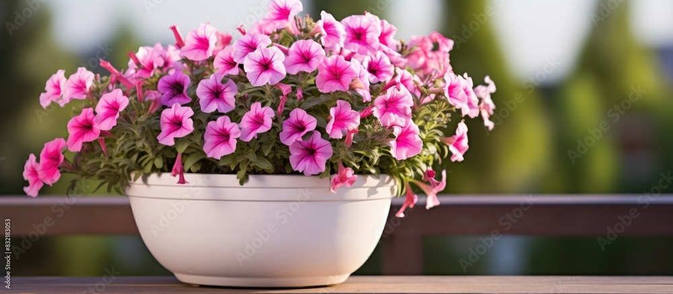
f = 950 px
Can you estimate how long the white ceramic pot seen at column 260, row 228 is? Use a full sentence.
The maximum extent of the white ceramic pot seen at column 260, row 228 is roughly 284 millimetres.
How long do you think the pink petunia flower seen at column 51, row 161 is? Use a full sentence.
The length of the pink petunia flower seen at column 51, row 161 is about 56 millimetres.
